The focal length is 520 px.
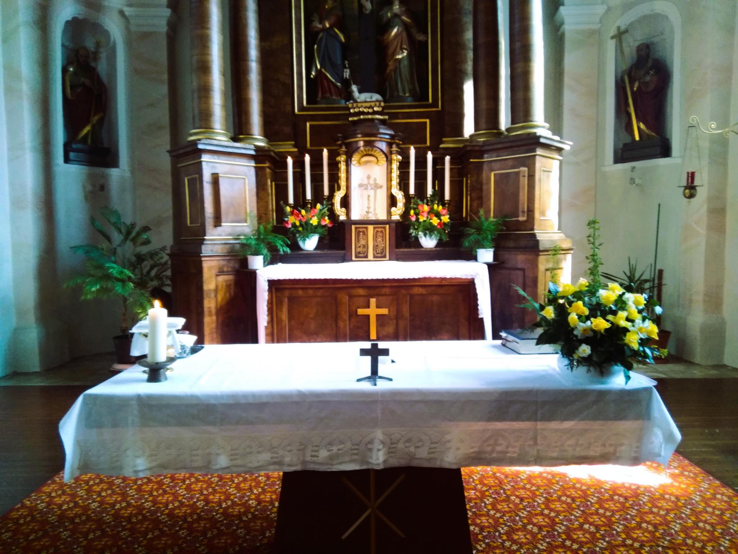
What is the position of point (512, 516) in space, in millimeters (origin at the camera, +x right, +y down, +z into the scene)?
(806, 1345, 2904)

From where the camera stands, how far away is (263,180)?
6.40m

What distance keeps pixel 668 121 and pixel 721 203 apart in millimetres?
1462

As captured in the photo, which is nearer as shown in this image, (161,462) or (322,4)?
(161,462)

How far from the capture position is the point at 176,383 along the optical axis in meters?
2.16

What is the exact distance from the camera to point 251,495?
3.17 meters

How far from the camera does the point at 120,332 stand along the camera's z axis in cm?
770

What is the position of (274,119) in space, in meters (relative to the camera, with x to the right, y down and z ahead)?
(-1.32, -2.19, 7.22)

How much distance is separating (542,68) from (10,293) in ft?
23.4

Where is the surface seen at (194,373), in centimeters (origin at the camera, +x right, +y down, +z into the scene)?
(-78, 43, 231)

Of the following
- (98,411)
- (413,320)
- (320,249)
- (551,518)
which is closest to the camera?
(98,411)

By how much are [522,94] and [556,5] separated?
301cm

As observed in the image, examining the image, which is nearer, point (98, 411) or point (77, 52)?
point (98, 411)

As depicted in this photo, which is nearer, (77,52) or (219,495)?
(219,495)

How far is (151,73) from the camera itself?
25.7 ft

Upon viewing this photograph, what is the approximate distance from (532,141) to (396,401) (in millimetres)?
4540

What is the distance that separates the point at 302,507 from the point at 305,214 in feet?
14.1

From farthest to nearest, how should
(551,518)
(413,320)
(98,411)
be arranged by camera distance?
(413,320) → (551,518) → (98,411)

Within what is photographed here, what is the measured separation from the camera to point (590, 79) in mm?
7984

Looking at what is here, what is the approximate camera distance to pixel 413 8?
734 cm

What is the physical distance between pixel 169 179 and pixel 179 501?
5945 mm

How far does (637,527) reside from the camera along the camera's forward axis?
279 centimetres

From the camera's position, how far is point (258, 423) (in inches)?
81.0
